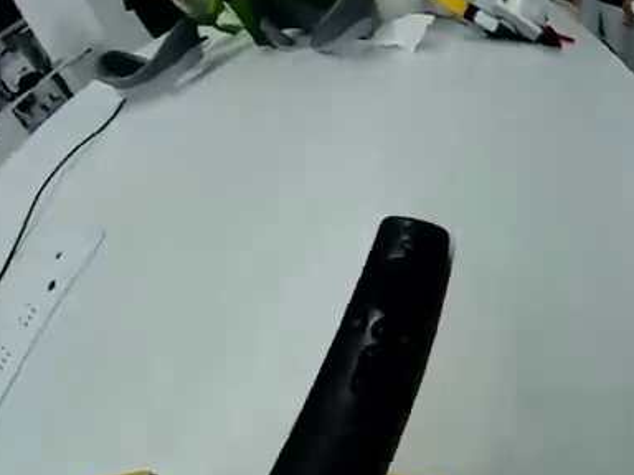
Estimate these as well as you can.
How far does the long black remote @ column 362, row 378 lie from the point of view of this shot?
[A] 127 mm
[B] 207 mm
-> A
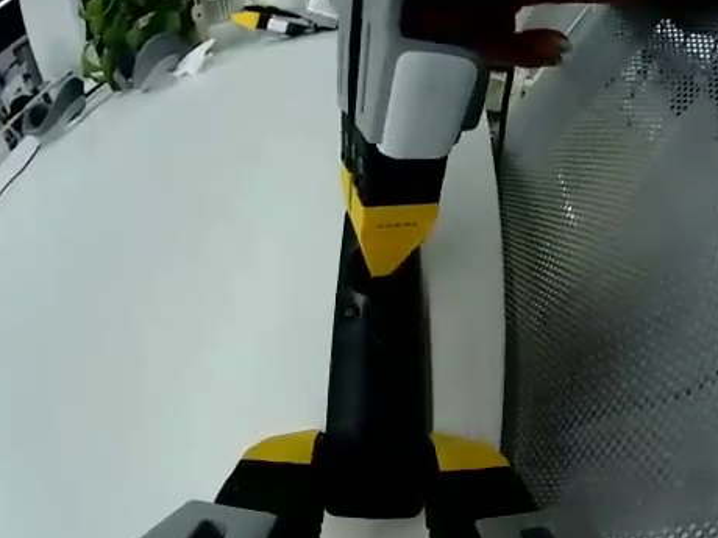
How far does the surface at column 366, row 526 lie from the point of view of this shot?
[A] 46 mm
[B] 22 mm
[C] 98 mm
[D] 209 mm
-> C
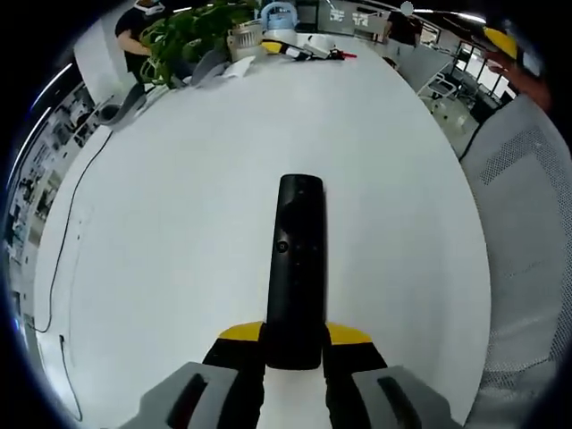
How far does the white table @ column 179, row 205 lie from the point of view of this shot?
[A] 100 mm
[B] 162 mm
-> B
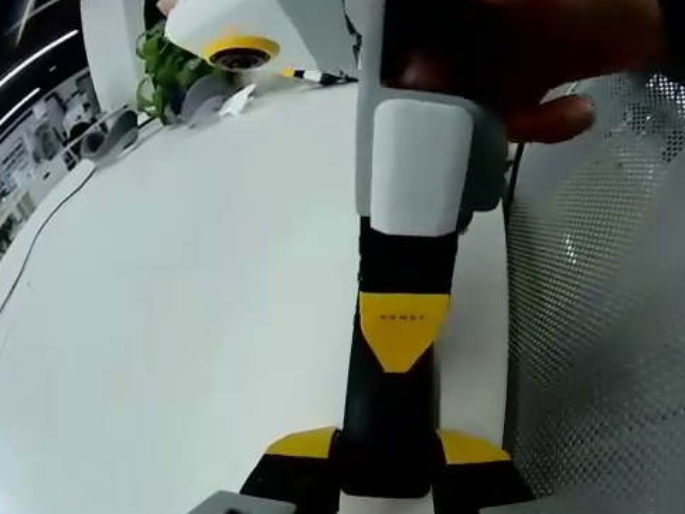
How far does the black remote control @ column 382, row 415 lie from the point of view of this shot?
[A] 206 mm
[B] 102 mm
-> B
